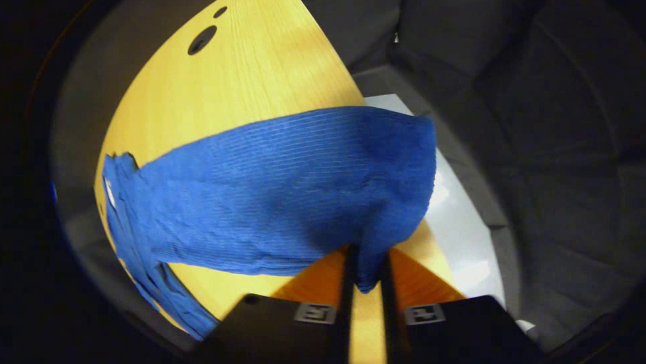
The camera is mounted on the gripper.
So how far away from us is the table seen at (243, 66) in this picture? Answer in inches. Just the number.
6.1
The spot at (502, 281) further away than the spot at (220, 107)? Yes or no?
yes
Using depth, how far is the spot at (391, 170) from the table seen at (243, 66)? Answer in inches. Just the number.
6.4
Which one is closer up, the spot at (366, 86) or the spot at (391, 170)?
spot at (391, 170)
